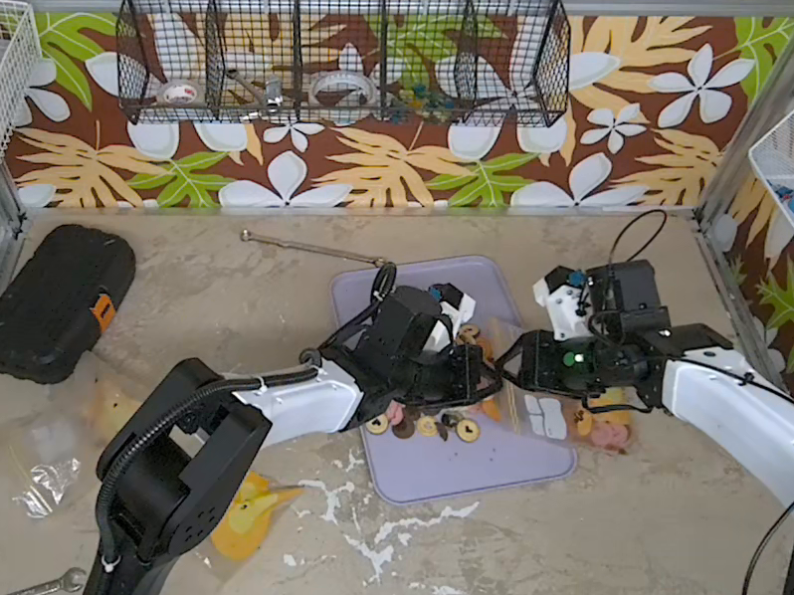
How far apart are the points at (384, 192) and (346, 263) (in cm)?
16.2
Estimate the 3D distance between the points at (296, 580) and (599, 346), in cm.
43.9
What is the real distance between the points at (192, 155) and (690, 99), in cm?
77.8
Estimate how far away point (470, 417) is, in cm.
98.4
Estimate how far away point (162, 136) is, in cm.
115.5
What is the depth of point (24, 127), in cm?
113.3
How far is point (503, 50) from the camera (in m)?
1.00
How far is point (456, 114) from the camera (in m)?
0.97
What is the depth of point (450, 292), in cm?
89.3
